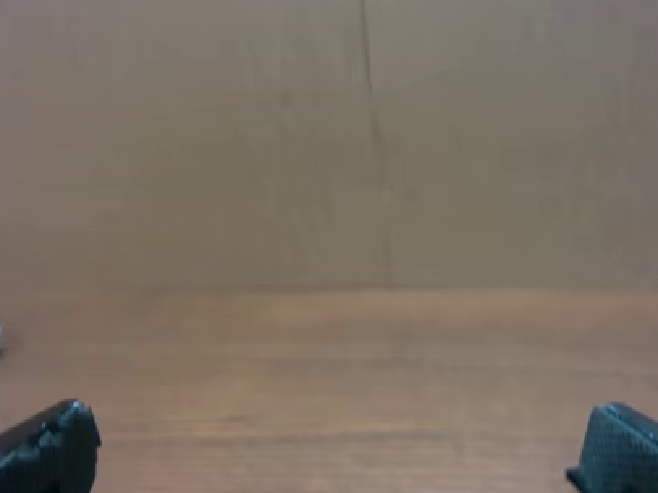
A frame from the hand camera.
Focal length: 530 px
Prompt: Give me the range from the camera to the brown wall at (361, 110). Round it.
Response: Approx. 58 cm.

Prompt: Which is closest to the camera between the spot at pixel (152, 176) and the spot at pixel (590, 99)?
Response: The spot at pixel (590, 99).

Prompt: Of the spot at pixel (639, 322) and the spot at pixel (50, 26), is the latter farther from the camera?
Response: Yes.

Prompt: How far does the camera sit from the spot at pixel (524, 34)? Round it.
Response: Approx. 51 cm.

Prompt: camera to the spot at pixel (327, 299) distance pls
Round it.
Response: Approx. 67 cm.

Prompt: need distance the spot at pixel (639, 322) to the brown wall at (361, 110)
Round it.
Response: Approx. 37 cm.

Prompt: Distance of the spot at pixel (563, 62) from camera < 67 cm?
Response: Yes.

